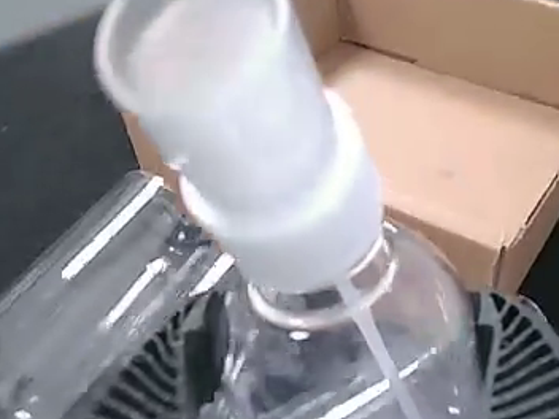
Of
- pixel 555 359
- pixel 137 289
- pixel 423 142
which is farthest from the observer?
pixel 423 142

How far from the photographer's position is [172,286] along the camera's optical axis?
0.25 meters

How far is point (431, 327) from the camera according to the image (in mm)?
114

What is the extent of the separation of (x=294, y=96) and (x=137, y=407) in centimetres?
4.9

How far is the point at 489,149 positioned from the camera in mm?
300

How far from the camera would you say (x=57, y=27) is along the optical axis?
1.382ft

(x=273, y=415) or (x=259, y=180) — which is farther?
(x=273, y=415)

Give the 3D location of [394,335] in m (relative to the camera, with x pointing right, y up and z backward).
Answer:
(0.018, -0.020, -0.113)

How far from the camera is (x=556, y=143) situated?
0.30 meters

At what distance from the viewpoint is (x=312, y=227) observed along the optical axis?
9.4 centimetres

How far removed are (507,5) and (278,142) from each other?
0.837 feet

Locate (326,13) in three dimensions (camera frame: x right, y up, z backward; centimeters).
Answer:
(2.3, 9.9, -35.9)

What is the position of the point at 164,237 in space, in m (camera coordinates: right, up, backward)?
(-0.039, -0.009, -0.253)

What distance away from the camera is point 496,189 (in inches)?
11.20

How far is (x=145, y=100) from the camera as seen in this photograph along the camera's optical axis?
7.7 centimetres

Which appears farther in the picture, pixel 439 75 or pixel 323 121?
pixel 439 75

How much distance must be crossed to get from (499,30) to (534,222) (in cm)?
12.7

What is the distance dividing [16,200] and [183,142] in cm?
25.9

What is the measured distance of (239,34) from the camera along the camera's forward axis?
0.08 metres

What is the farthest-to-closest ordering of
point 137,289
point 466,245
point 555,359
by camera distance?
point 137,289 > point 466,245 > point 555,359

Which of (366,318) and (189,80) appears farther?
(366,318)

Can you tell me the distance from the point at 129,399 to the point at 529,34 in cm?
26.2
